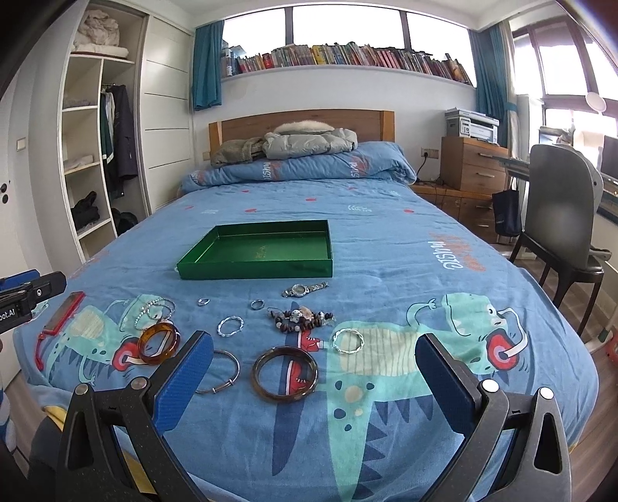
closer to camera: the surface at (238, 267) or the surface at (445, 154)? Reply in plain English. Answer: Should be the surface at (238, 267).
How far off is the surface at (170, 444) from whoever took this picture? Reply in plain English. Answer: 15.8 centimeters from the camera.
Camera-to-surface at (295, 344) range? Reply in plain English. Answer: Around 28.6 centimeters.
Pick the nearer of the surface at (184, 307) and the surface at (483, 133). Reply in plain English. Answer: Should be the surface at (184, 307).
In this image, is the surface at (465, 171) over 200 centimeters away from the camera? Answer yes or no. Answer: no
